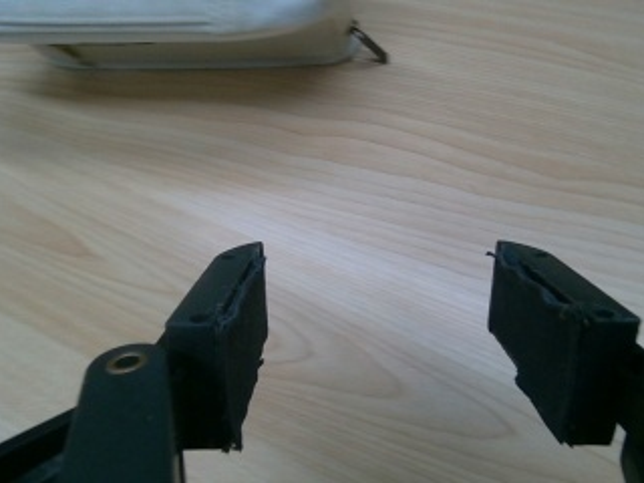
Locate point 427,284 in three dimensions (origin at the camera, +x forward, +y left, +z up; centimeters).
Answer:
(18.1, -4.4, -1.8)

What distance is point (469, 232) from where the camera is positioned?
19.3 centimetres

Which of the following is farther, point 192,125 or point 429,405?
point 192,125

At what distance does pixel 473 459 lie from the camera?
143 millimetres

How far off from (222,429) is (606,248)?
7.01 inches

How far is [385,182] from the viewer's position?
215 mm

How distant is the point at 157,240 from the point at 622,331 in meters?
0.191

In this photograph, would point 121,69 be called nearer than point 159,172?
No

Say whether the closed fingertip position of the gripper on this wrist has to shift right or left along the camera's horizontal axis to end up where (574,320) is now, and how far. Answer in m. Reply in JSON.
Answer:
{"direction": "right", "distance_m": 0.026}

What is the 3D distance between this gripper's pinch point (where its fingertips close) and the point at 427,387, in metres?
0.070

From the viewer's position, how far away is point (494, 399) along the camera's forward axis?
153 millimetres

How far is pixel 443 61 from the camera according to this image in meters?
0.263

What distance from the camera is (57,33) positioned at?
21.3 cm

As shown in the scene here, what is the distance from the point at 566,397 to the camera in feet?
0.229

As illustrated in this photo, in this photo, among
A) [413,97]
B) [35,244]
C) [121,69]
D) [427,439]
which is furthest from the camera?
[121,69]

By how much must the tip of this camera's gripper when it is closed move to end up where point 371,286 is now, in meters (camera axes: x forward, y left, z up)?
(0.072, -0.007, -0.013)

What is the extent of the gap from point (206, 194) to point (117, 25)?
85mm

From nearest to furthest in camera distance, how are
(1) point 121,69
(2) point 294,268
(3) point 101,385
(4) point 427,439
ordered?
(3) point 101,385 → (4) point 427,439 → (2) point 294,268 → (1) point 121,69

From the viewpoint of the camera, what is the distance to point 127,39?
0.691 feet

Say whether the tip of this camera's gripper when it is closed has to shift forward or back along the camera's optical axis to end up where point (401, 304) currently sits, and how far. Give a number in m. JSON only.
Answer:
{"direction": "forward", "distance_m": 0.066}

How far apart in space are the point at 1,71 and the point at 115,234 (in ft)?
0.620

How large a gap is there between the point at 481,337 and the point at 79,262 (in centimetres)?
18.1

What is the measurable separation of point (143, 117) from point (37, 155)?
0.204 feet

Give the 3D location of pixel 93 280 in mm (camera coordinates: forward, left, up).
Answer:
(201, 102, -18)

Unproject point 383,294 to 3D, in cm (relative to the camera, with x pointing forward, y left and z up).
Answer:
(18.1, -2.6, -2.2)

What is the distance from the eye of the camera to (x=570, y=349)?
68mm

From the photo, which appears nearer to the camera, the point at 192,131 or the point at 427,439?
the point at 427,439
